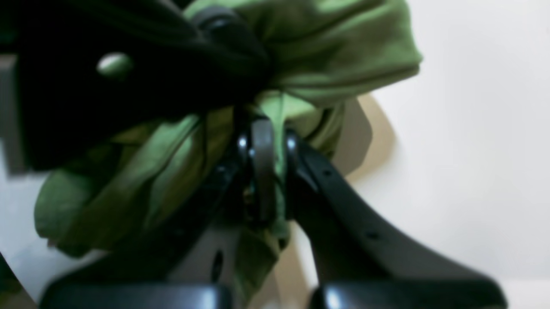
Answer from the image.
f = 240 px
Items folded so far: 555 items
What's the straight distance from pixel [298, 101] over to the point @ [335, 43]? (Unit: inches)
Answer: 1.1
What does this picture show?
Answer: A close-up of dark gripper fingers holding a bunched-up piece of green fabric above a pale, plain surface.
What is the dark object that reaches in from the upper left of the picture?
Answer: A black gripper finger
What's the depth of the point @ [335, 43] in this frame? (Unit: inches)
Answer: 4.0
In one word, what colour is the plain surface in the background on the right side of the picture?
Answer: White
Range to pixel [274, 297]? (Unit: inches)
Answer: 5.8
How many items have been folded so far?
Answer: 555 items
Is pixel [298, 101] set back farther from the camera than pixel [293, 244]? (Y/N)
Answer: N
